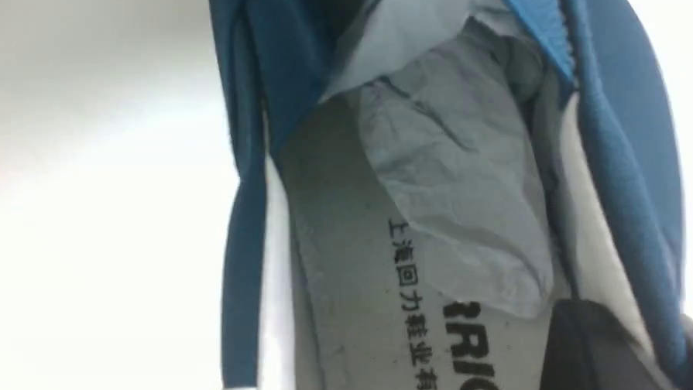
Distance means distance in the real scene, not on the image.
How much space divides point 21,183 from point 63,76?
0.169 ft

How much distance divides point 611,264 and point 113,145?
10.19 inches

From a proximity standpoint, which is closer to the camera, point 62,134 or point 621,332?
point 621,332

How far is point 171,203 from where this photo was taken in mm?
317

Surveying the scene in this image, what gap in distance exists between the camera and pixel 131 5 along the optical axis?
319mm

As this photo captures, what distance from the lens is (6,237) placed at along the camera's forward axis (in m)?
0.310

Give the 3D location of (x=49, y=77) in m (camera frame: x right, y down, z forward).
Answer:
(-0.134, -0.053, 0.314)

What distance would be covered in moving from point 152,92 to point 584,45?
0.250m

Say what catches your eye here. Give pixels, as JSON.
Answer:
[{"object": "crumpled paper", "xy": [457, 186]}]

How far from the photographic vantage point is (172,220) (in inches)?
12.45

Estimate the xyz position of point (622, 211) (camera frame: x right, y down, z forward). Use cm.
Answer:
(3.9, 0.2, 10.1)

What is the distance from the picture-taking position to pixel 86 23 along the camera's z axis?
1.039 feet

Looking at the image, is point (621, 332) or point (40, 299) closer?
point (621, 332)

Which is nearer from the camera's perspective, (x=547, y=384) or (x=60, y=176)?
(x=547, y=384)

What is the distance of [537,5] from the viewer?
3.98 inches

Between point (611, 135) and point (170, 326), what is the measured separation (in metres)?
0.251

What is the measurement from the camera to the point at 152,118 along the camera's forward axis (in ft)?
1.042

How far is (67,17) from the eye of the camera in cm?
31.6
